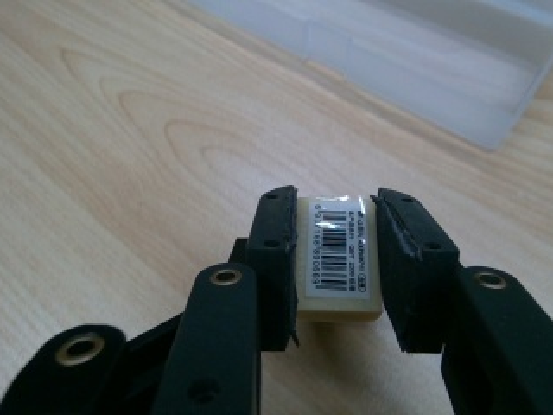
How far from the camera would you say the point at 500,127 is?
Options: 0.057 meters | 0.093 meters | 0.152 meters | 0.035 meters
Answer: 0.152 meters
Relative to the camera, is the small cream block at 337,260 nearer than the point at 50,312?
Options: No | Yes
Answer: Yes
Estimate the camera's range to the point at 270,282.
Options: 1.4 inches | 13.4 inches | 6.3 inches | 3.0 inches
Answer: 3.0 inches
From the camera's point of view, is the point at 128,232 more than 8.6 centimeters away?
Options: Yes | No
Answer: Yes
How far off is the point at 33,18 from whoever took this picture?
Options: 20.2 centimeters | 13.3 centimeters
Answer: 20.2 centimeters
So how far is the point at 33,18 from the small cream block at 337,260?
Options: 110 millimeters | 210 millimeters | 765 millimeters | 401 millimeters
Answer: 210 millimeters
